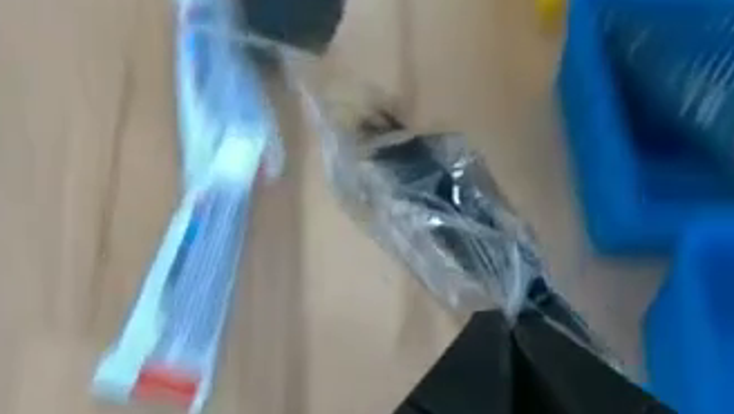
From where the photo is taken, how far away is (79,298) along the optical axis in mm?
257

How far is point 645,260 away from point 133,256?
0.201 meters

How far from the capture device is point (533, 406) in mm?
82

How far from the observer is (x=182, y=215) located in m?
0.260

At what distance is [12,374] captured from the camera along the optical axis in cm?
24.4

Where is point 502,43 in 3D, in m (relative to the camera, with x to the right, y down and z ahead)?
(0.064, -0.076, 0.336)

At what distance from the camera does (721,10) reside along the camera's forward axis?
302 millimetres

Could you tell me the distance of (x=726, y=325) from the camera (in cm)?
28.5

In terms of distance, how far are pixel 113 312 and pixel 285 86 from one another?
11.4 cm

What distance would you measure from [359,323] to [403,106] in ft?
0.324

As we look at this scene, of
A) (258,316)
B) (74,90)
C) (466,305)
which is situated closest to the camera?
(466,305)

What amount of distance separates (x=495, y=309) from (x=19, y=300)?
202 mm

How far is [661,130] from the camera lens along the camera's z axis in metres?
0.283

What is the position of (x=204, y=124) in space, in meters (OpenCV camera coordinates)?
(-0.061, -0.031, 0.285)

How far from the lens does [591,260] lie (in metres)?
0.292

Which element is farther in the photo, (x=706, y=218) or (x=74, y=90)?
(x=74, y=90)

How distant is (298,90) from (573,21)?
11.5 centimetres

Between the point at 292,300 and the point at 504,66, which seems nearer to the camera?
the point at 292,300

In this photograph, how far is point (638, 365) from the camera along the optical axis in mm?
275

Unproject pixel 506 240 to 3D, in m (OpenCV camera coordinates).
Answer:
(0.022, 0.005, 0.113)

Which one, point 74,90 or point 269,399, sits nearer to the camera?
point 269,399

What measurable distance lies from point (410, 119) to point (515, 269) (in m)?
0.205

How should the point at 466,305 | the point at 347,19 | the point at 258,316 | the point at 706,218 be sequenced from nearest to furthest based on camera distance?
1. the point at 466,305
2. the point at 706,218
3. the point at 258,316
4. the point at 347,19
